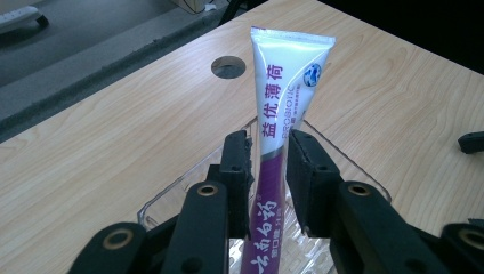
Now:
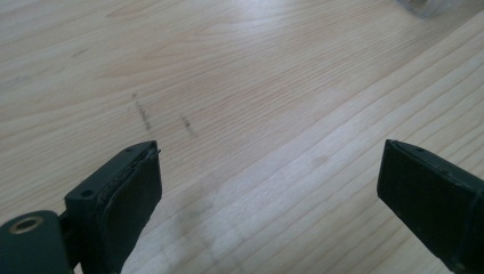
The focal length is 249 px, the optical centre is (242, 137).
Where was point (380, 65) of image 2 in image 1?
out of view
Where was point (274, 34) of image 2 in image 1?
out of view
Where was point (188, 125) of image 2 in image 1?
out of view
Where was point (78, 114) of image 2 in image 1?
out of view
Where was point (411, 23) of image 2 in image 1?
out of view
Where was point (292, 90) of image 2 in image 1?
out of view
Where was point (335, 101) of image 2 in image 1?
out of view
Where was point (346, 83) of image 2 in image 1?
out of view
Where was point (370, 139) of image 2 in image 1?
out of view
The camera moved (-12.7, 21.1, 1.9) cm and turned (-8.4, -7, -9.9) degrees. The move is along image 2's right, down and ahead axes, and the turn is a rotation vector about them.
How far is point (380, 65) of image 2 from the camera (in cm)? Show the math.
In image 1: out of view, so can't triangulate
Estimated depth ≈ 16.8 cm
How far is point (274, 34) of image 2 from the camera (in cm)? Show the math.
In image 1: out of view, so can't triangulate
Estimated depth ≈ 18.2 cm
